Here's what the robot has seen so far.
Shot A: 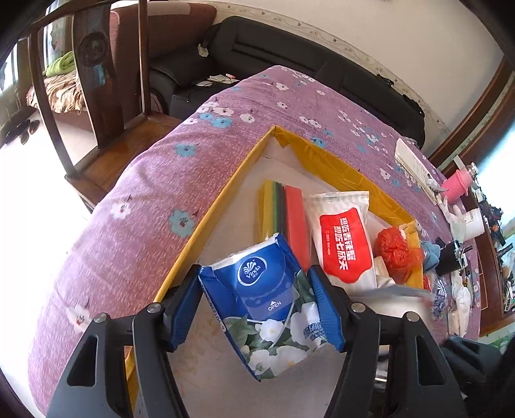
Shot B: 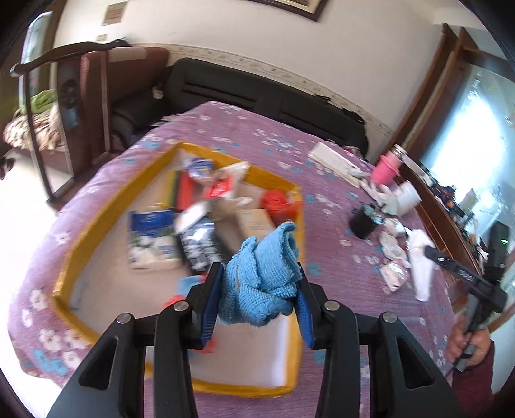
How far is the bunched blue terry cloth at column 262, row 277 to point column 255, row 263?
About 0.8 cm apart.
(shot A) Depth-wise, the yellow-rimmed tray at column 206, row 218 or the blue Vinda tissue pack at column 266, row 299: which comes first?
The blue Vinda tissue pack is in front.
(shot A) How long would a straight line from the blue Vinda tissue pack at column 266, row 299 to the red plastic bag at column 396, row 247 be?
About 17.3 cm.
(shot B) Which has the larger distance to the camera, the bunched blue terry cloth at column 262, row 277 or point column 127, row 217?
Point column 127, row 217 is more distant.
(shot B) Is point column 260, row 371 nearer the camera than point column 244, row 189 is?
Yep
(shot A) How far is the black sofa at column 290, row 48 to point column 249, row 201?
It comes to 140.4 cm.
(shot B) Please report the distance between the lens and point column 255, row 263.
I'd say 10.0 cm.
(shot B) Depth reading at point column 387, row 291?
The depth is 29.3 cm.
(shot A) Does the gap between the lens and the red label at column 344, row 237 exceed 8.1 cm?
Yep
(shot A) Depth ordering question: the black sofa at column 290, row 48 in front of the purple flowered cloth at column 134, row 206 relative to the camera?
Nope
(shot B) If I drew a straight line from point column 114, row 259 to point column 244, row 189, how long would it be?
About 23.4 cm, straight-line.
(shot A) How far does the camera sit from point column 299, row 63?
I'd estimate 103.2 cm.
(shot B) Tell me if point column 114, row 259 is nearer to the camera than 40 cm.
Yep
